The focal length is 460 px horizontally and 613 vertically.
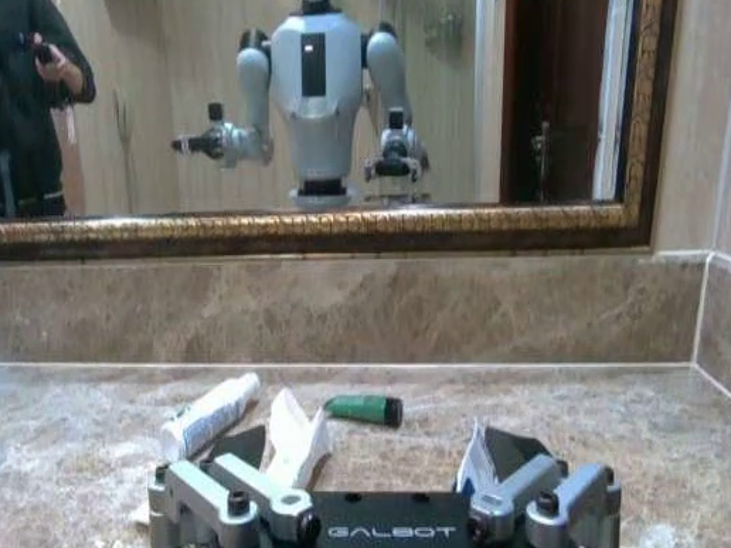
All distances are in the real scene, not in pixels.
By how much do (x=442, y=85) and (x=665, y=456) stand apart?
281.6 centimetres

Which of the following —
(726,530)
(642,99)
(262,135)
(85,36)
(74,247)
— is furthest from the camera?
(85,36)

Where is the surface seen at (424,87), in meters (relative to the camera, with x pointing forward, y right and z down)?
(3.100, 0.392, -0.931)

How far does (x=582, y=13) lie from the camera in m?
1.359

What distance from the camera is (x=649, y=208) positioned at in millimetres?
624

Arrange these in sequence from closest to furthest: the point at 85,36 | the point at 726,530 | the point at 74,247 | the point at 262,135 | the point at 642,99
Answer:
1. the point at 726,530
2. the point at 642,99
3. the point at 74,247
4. the point at 262,135
5. the point at 85,36

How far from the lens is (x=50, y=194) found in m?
1.671

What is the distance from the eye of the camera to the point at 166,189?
288.2 centimetres

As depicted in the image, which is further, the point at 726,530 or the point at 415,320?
the point at 415,320

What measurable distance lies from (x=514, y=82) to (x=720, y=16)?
45.65 inches

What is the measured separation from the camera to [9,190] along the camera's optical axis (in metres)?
1.503

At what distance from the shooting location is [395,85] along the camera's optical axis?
1.474 m

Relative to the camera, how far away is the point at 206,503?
0.406 feet

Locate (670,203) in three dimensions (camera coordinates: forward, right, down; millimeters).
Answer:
(644, 422, -73)

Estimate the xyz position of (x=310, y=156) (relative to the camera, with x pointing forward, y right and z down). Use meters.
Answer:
(1.445, -0.170, -0.274)

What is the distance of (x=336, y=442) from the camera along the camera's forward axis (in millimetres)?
539

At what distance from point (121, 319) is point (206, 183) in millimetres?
2337

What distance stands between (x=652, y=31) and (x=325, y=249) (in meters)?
0.454

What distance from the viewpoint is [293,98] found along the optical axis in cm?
142.0

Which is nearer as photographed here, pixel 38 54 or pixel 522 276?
pixel 522 276

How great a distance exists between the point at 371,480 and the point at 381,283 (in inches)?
9.69

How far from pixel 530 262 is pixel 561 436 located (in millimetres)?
196

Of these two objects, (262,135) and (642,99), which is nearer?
(642,99)
